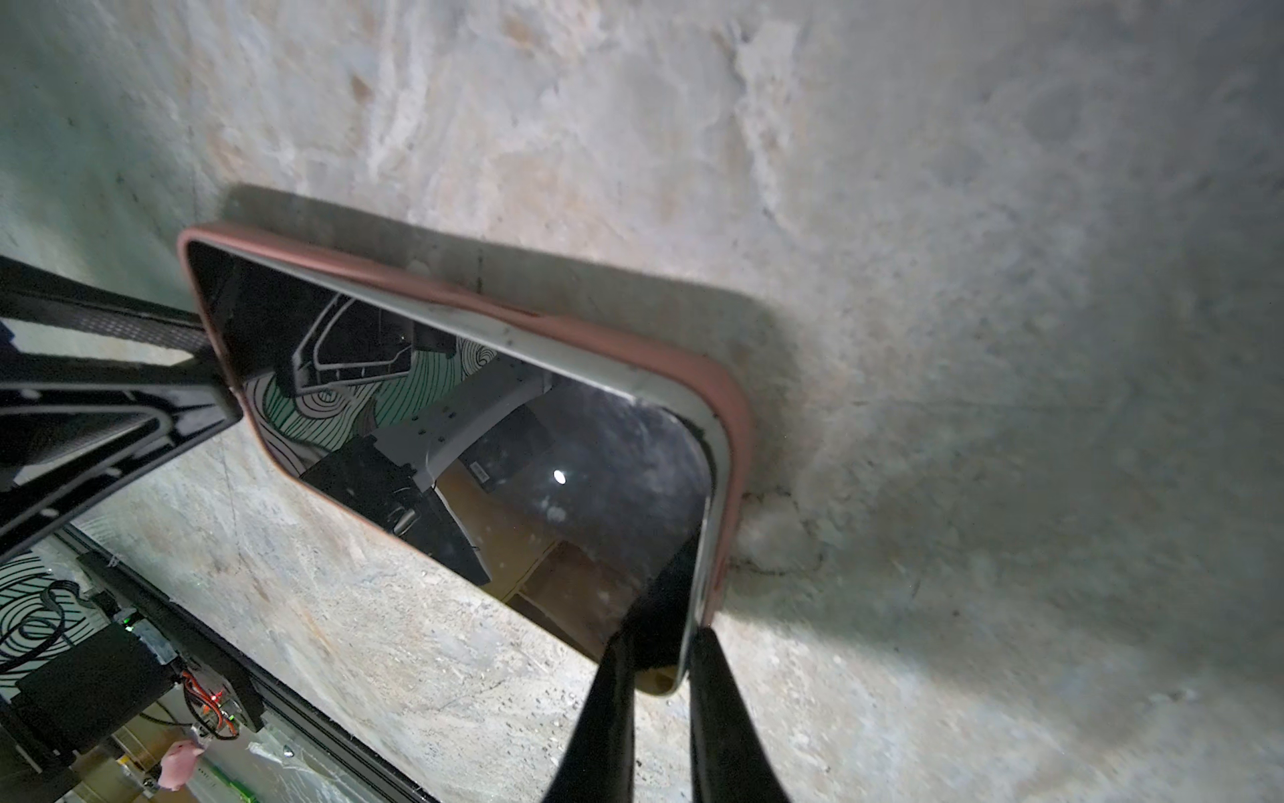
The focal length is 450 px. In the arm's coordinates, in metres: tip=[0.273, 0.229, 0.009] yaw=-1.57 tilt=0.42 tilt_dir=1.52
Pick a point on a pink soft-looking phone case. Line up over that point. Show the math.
Pink soft-looking phone case: at (689, 366)
Going straight down, the gripper lands at: (655, 653)
Offset right in the image ≈ 0.002 m
Offset up in the image ≈ 0.057 m
Image right, in the arm's axes = (cos(yaw), sin(yaw)) = (cos(-1.57), sin(-1.57)) = (0.001, -1.000)
Image up, in the arm's axes = (-sin(yaw), cos(yaw)) = (1.000, 0.001)
Move = offset right · image right + offset up · image up = 0.002 · (0.001, -1.000) + 0.057 · (1.000, 0.001) = (0.057, -0.002) m
Goal = tip + move = (0.273, 0.229) + (0.057, -0.002) = (0.330, 0.227) m
Distance to move = √(0.057² + (-0.002)²) = 0.057 m
Lined up already (within 0.02 m)? 0.057 ≥ 0.02, so no
